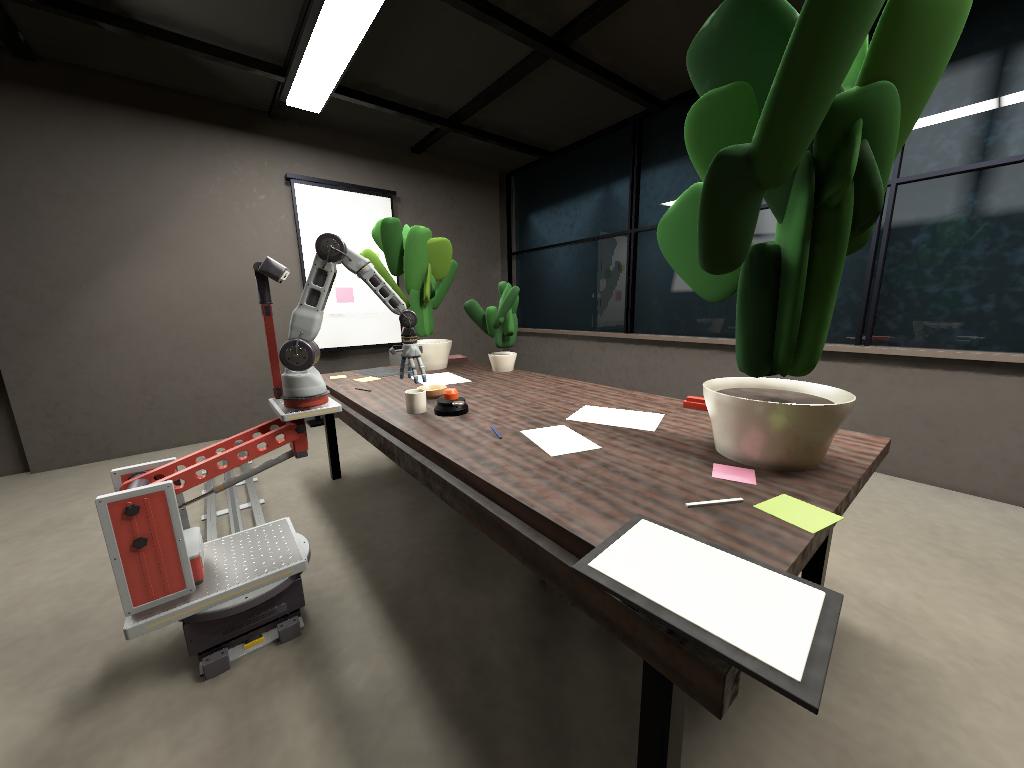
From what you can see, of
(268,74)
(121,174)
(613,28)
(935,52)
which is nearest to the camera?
(935,52)

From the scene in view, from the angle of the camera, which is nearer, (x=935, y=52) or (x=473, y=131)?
(x=935, y=52)

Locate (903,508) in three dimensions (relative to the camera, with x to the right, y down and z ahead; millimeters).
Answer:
(2284, 726, 2222)

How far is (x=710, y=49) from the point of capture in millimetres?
1013

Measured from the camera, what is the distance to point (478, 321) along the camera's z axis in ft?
8.597

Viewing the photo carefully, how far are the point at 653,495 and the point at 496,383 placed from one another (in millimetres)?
1453

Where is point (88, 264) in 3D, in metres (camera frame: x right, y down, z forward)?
(-3.308, -0.933, 2.975)

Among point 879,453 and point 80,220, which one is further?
point 80,220

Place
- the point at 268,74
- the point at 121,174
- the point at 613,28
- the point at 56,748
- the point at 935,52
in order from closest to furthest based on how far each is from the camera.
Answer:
the point at 935,52 → the point at 56,748 → the point at 613,28 → the point at 268,74 → the point at 121,174

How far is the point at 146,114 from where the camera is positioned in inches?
120.09

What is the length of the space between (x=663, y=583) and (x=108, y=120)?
4702mm

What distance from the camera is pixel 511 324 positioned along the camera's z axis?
255.6 centimetres

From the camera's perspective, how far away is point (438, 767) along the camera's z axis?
101.8 centimetres

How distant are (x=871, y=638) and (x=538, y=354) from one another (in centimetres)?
423.9

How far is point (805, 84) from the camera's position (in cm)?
76.6

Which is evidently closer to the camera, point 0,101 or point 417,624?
point 417,624

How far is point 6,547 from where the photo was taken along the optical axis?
6.638ft

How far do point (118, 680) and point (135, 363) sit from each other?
2934 mm

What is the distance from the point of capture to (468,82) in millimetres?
3119

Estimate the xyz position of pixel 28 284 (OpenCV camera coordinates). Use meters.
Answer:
(-3.563, -0.733, 2.807)

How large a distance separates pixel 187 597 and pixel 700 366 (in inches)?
147.51

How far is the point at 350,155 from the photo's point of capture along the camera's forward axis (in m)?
3.999

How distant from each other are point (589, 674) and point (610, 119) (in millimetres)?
4461
